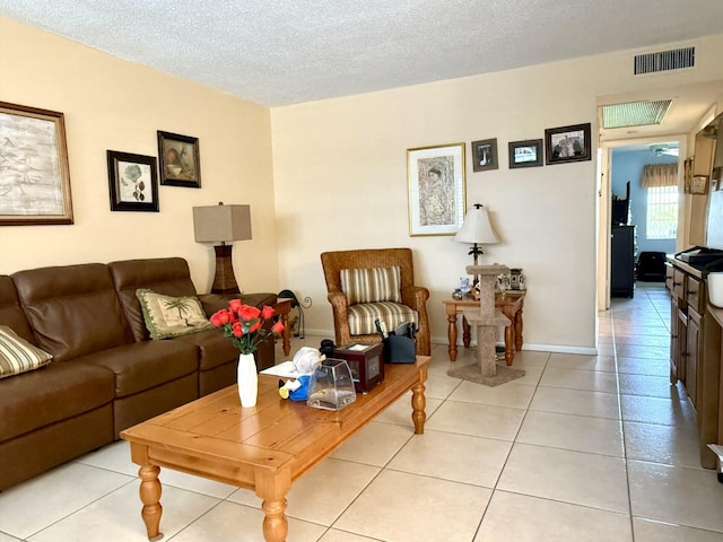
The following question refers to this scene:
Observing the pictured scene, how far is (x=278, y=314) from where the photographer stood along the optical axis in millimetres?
4027

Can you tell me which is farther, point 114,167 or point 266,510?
point 114,167

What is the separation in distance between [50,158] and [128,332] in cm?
123

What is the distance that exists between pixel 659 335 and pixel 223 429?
4536 mm

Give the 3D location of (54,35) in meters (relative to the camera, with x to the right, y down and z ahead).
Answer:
(-2.00, -1.54, 3.13)

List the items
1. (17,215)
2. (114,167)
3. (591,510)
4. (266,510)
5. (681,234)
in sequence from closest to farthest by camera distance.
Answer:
1. (266,510)
2. (591,510)
3. (17,215)
4. (114,167)
5. (681,234)

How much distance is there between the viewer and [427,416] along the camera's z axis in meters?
2.86

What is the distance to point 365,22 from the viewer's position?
3.07m

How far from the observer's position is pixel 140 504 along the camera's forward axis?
2043 mm

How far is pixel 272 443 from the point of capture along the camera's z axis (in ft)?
5.30

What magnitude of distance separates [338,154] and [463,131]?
1291 mm

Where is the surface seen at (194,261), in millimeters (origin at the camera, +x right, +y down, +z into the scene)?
(-1459, -84, 4199)

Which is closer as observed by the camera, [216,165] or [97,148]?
[97,148]

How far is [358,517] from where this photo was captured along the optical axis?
74.2 inches

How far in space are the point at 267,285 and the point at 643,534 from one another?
404 cm

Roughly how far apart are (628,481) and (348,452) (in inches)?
50.2

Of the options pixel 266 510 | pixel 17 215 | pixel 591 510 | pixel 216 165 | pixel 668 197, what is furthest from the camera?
pixel 668 197

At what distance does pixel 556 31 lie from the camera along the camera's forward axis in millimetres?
3301

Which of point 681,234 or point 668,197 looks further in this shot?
point 668,197

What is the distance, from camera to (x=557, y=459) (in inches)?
90.4

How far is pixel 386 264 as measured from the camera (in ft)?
14.7

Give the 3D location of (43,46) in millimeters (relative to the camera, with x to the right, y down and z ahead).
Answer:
(-2039, -1438, 3074)

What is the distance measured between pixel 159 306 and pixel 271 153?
2.52m
